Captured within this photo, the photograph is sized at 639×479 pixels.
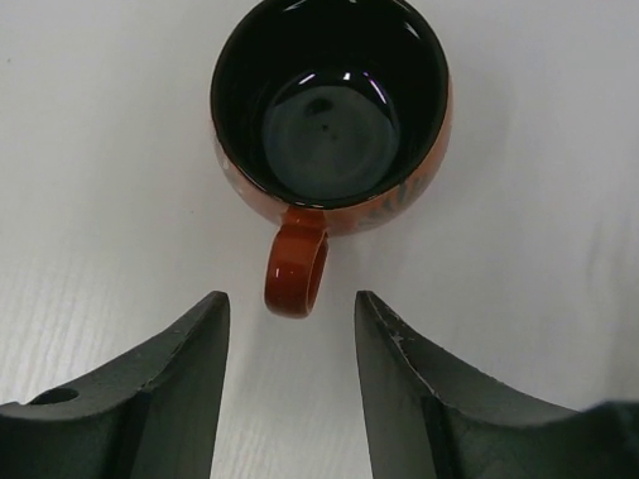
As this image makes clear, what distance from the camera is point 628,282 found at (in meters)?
0.197

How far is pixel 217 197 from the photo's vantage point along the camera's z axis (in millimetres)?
203

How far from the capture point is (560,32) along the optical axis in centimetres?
20.7

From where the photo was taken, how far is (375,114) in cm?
18.9

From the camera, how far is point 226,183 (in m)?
0.203

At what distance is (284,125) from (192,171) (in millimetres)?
44

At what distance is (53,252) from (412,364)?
0.170 meters

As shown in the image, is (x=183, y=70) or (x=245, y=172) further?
(x=183, y=70)

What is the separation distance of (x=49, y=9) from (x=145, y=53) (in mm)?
50

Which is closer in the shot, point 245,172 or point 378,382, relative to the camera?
point 378,382

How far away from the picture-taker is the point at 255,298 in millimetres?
198

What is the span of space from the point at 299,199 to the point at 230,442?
108mm

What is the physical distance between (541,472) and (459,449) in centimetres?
1.3

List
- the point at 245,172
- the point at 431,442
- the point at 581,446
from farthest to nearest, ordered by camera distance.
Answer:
the point at 245,172, the point at 431,442, the point at 581,446

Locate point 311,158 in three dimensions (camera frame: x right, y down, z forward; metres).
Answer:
(-0.003, -0.031, 0.192)

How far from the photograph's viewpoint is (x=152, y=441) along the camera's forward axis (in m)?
0.069

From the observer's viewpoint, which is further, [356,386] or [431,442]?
[356,386]

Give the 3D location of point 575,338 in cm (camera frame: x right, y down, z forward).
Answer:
(9.9, 3.8, 19.5)

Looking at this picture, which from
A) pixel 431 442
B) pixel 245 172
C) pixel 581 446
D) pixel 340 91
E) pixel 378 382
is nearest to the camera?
pixel 581 446

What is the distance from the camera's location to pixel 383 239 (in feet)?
0.656

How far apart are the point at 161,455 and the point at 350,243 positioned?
135mm

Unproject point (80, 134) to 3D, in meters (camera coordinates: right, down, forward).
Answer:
(-0.102, -0.045, 0.207)

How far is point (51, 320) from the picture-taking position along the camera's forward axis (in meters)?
0.199
